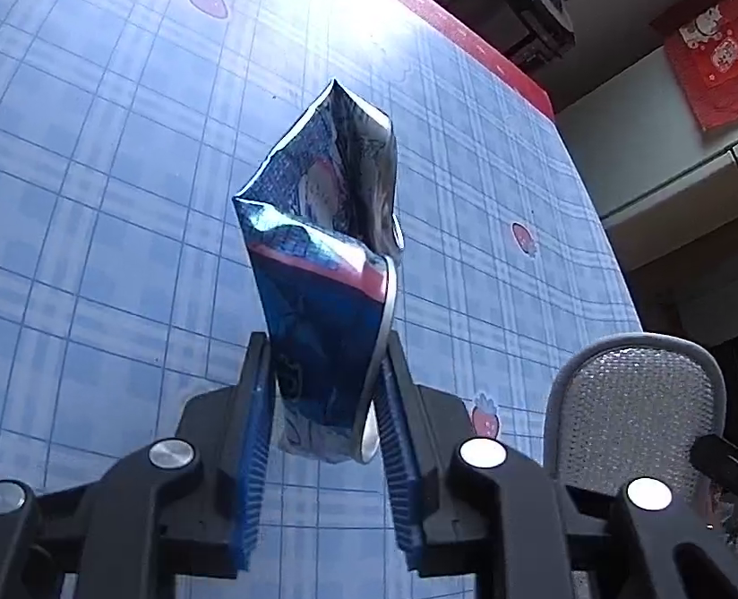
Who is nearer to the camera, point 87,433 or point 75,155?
Point 87,433
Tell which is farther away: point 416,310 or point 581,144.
Point 581,144
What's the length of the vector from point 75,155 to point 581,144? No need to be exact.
176 centimetres
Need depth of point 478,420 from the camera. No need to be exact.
29 centimetres
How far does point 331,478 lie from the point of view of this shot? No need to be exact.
21 centimetres
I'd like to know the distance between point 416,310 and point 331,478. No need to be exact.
10 centimetres
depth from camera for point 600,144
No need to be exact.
162 centimetres
